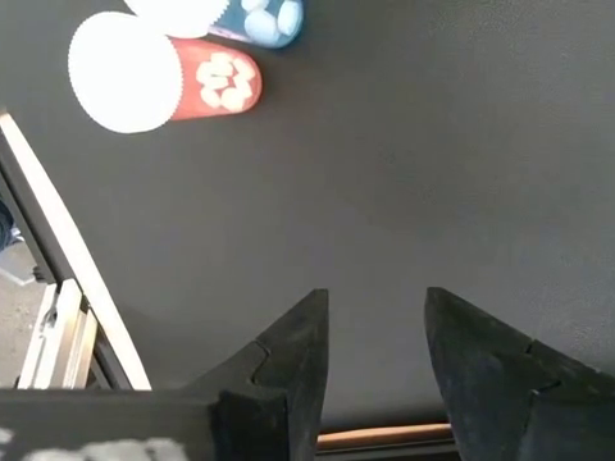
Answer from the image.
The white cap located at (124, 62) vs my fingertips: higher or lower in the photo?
higher
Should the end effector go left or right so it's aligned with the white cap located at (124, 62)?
left
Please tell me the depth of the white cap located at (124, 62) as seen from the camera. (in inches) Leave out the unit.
3.8
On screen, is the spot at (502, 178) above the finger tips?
yes
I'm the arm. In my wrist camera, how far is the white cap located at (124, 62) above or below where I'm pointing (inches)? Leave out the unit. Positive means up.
+2.3
